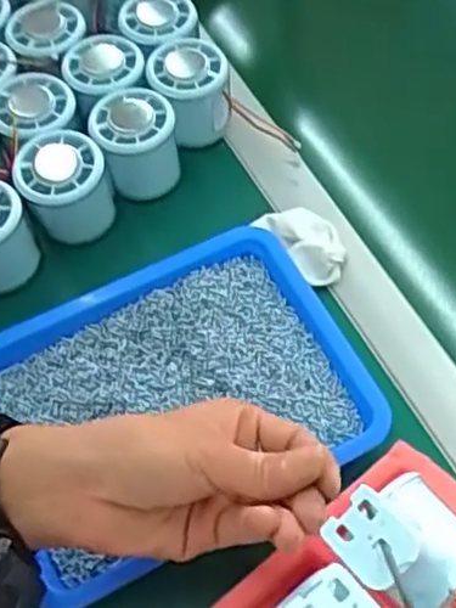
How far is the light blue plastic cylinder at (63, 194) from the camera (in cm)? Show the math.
Edge pixels: (63, 129), (63, 243)
Actual span ≈ 7.7 cm
Span in the image = 243 - 129 = 114 px
Focal length ≈ 790 px
Distance = focal length × actual span / span in the image = 790 × 7.7 / 114 = 53.4 cm
